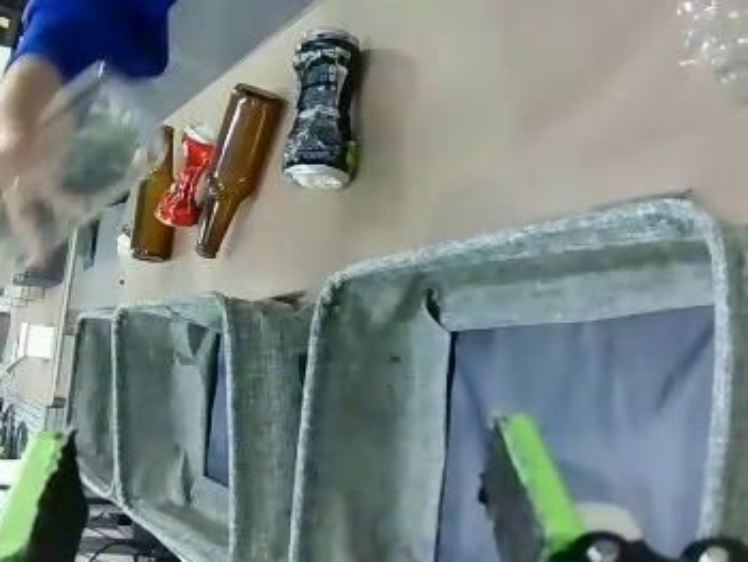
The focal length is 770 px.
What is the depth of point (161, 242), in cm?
105.6
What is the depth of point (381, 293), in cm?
48.5
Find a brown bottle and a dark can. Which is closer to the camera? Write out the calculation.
Brown bottle: pixel (255, 112), depth ≈ 80.8 cm
Dark can: pixel (321, 144), depth ≈ 63.0 cm
Comparison: 63.0 < 80.8
Answer: dark can
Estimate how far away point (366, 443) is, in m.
0.485
